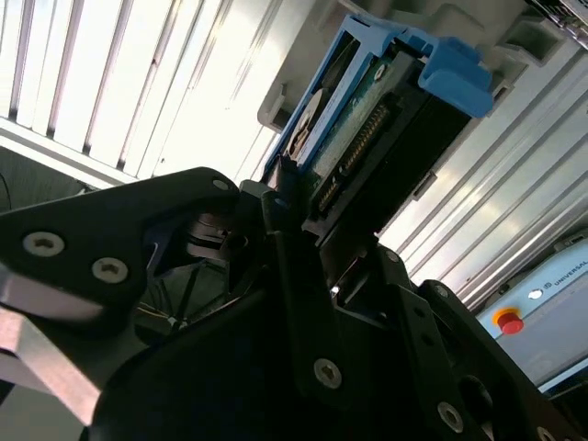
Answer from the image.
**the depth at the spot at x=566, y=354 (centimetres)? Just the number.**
54.9

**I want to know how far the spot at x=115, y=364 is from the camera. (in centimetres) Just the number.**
6.3

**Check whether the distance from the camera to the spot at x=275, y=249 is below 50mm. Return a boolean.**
false

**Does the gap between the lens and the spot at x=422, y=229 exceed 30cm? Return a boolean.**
true

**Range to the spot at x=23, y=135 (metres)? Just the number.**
0.403

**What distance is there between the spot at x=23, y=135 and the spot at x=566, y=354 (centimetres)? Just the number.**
79.2

